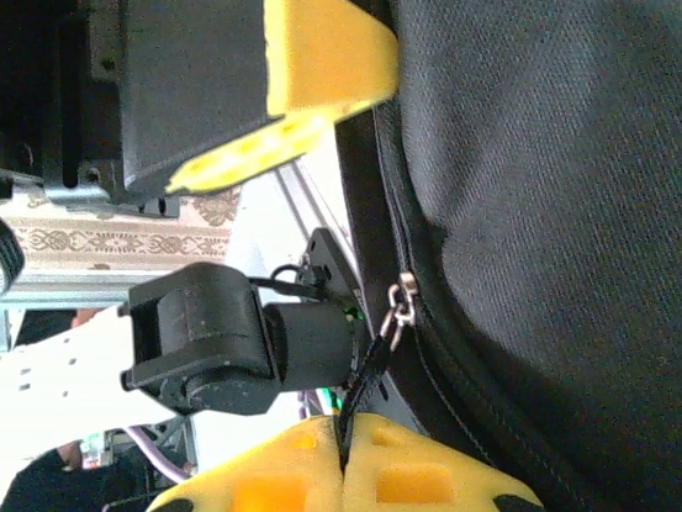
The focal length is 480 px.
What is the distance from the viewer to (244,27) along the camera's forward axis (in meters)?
0.100

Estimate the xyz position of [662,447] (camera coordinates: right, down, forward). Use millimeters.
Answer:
(63, 37, 94)

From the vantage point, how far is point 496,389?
11.8cm

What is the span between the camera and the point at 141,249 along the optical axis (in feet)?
2.074

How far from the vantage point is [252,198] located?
0.586 metres

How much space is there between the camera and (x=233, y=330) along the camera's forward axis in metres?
0.275

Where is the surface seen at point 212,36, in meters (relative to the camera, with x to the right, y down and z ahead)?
(-0.027, -0.046, 0.101)

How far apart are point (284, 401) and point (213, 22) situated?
0.429 meters

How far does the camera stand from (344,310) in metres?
0.349

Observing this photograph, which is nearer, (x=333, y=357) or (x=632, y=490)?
(x=632, y=490)

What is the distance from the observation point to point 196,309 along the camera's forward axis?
278 millimetres

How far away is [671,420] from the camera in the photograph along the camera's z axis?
3.65 inches

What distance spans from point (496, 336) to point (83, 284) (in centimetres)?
62.6

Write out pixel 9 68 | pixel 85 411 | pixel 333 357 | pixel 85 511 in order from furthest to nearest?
1. pixel 85 511
2. pixel 333 357
3. pixel 85 411
4. pixel 9 68

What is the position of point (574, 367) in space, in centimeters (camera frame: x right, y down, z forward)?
(5.1, 2.4, 10.6)

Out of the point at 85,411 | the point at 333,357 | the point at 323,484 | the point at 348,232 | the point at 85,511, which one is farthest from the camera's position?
the point at 85,511

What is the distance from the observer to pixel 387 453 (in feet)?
0.244

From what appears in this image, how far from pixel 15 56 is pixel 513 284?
12.0cm

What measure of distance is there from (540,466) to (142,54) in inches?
4.85

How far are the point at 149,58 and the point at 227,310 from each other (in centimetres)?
19.7

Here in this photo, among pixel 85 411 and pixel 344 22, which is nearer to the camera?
pixel 344 22

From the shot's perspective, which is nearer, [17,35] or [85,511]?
[17,35]

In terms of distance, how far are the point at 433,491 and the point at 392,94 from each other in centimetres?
9.3
